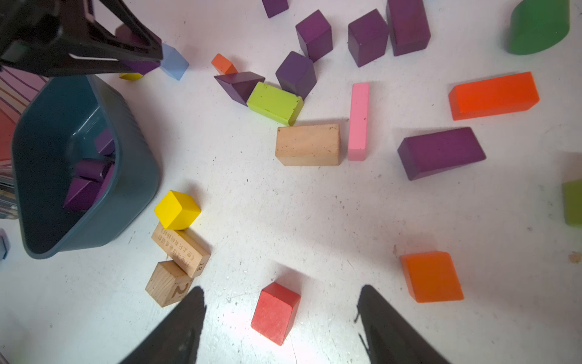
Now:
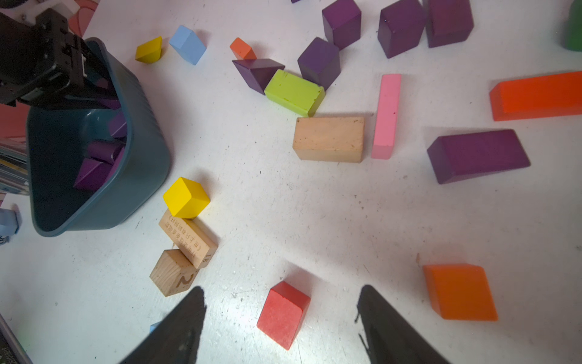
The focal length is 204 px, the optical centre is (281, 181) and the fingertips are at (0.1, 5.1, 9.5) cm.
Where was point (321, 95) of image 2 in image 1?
[300, 104]
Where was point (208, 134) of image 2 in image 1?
[195, 147]
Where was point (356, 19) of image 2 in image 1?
[327, 33]
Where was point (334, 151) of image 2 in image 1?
[313, 156]
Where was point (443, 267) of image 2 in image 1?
[417, 256]
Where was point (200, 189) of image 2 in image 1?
[190, 200]
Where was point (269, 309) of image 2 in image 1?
[261, 309]
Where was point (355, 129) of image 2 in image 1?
[331, 135]
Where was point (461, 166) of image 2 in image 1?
[426, 163]
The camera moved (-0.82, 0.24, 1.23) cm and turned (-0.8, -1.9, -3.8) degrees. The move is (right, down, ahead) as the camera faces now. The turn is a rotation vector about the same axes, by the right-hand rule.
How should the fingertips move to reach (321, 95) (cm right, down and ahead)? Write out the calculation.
Match in image 1: (300, 104)
Lens distortion: small
Without the rotation = (300, 104) rotated by (0.8, 1.9, 3.8) degrees = (312, 102)
Disparity in x = 312 - 321 = -9 px, too small to triangulate
Depth by eye ≈ 21.6 cm
Right of the camera ≈ 4.3 cm
Down from the camera ≈ -8.5 cm
Offset = (right, down, depth) - fingertips = (4.3, -8.5, 21.6) - (0.1, 5.1, 9.5) = (4.2, -13.6, 12.1) cm
If I closed now, would that point be between the fingertips? no
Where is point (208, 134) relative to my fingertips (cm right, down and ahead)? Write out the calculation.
Match in image 1: (195, 147)
Lens distortion: small
Without the rotation = (195, 147) rotated by (0.8, 1.9, 3.8) degrees = (205, 139)
Disparity in y = 139 - 134 = 5 px, too small to triangulate
Depth by eye ≈ 26.7 cm
Right of the camera ≈ -9.5 cm
Down from the camera ≈ -5.8 cm
Offset = (right, down, depth) - fingertips = (-9.5, -5.8, 26.7) - (0.1, 5.1, 9.5) = (-9.6, -10.9, 17.2) cm
If I closed now, would that point be between the fingertips? no
